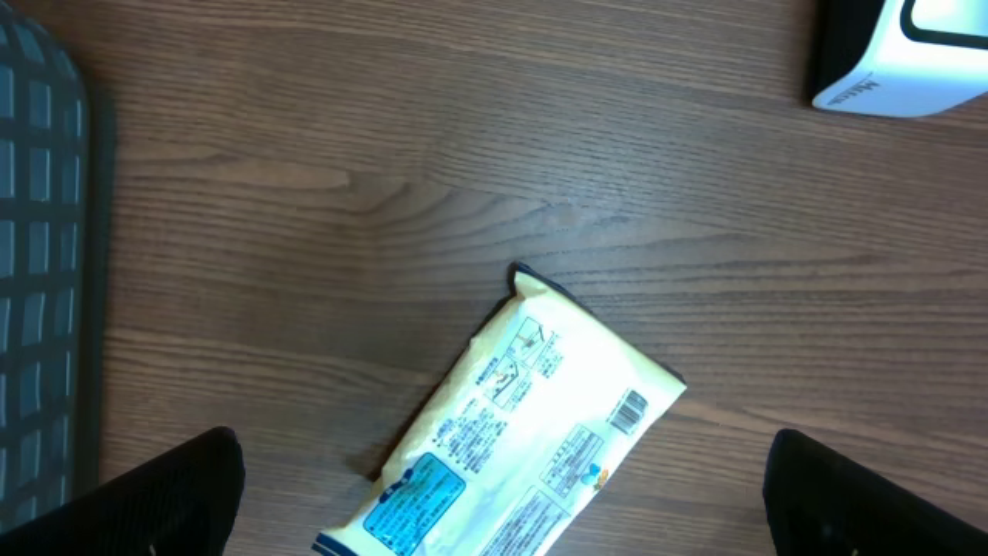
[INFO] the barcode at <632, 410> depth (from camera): 31.0 cm
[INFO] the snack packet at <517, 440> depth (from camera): 31.7 cm
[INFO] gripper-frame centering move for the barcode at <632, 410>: right by 8.5 cm / down by 13.7 cm
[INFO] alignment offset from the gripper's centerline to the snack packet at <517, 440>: right by 1.4 cm / down by 15.9 cm
